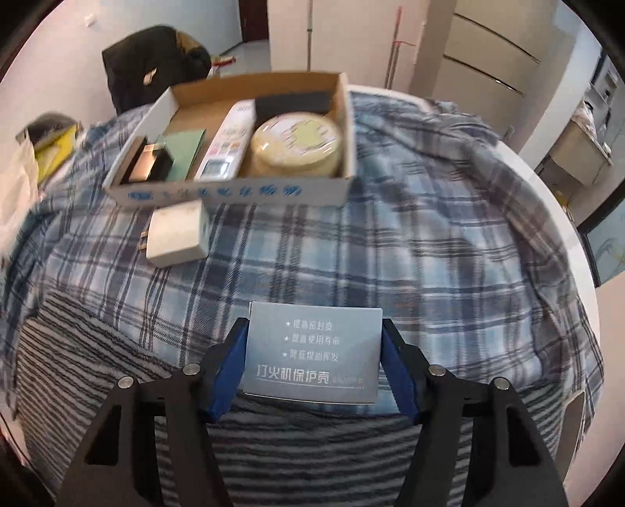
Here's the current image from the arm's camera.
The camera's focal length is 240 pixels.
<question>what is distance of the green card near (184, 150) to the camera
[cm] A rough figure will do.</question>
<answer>Approximately 21 cm.</answer>
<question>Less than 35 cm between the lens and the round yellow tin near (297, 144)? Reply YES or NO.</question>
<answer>YES.</answer>
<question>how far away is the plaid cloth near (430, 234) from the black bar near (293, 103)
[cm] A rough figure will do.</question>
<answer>17 cm</answer>
